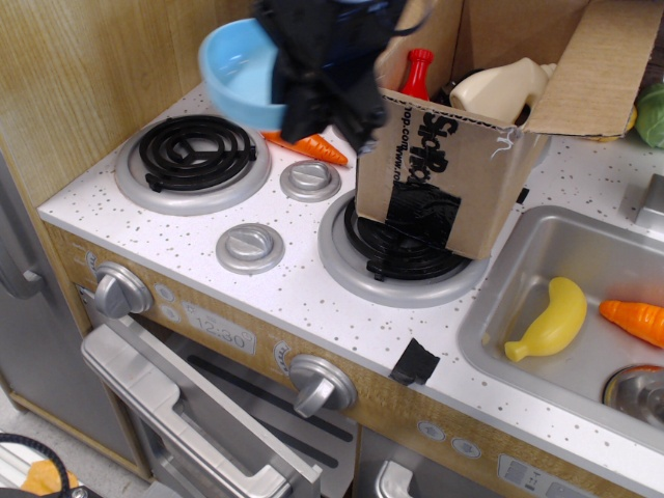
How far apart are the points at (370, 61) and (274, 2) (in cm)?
5.5
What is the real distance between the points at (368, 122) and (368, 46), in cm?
4.2
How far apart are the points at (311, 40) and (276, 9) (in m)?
0.032
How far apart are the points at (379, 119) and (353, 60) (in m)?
0.035
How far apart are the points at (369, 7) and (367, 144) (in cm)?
6.7
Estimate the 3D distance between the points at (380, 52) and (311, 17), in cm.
4.6
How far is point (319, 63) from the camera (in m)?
0.293
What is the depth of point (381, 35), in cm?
30.3
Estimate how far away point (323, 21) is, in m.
0.276
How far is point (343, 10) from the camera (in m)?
0.265
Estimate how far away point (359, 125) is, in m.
0.311
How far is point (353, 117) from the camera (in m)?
0.312
